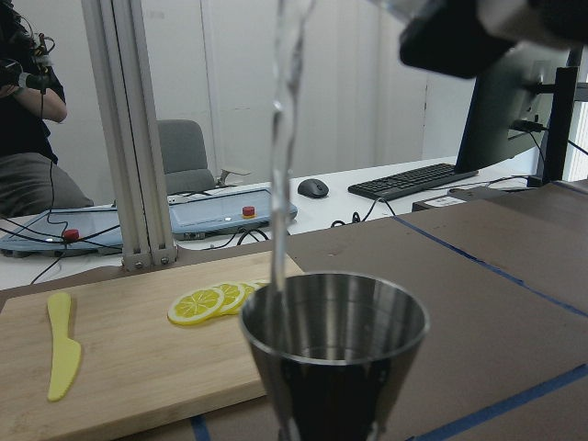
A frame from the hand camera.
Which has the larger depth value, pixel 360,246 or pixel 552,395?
Pixel 360,246

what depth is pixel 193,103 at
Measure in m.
2.401 m

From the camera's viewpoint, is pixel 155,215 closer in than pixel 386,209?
Yep

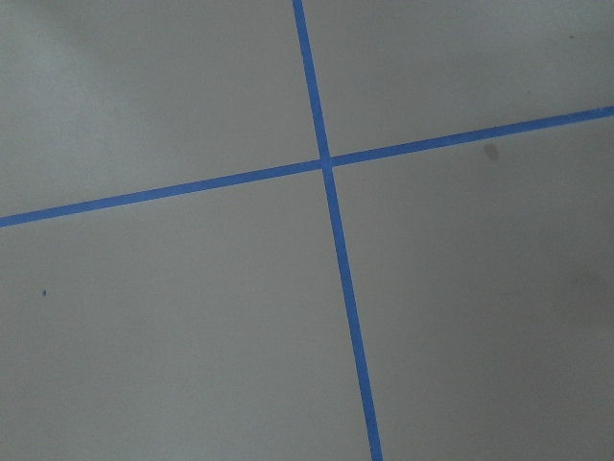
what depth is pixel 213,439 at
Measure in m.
0.420 m

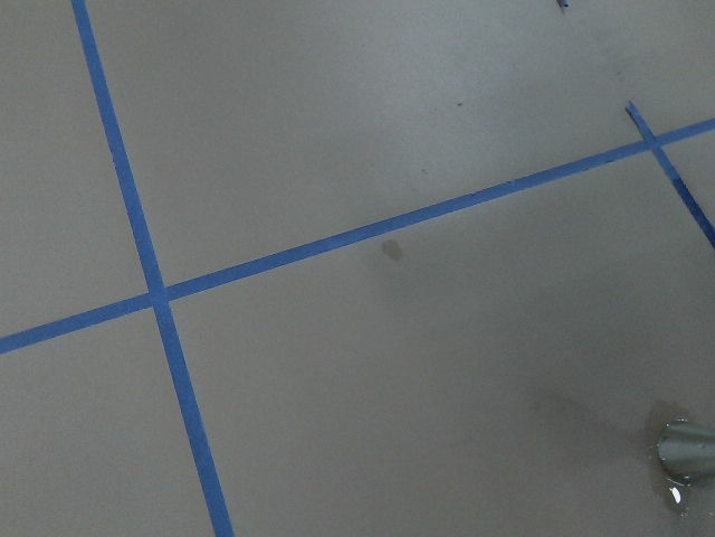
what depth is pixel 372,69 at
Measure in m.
0.421 m

